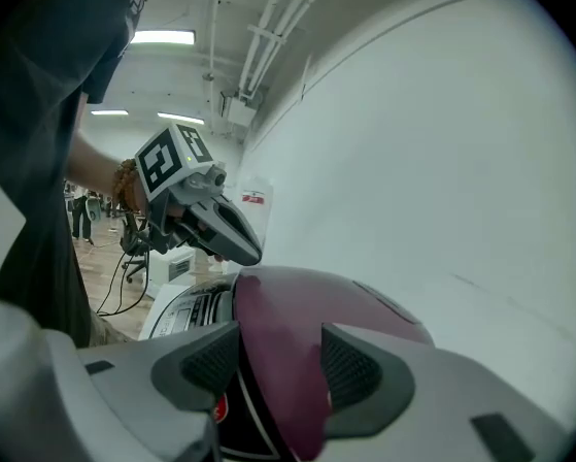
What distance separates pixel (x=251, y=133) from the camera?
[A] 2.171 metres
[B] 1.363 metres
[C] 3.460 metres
C
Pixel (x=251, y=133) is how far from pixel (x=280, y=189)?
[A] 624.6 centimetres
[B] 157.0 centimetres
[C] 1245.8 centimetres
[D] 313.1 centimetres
D
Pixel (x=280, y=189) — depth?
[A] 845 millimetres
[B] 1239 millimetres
B
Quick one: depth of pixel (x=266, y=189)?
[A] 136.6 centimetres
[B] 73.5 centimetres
A
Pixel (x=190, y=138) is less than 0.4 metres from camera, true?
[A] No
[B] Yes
B
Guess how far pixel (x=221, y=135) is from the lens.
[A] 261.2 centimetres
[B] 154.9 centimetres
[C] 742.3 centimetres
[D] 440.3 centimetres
D
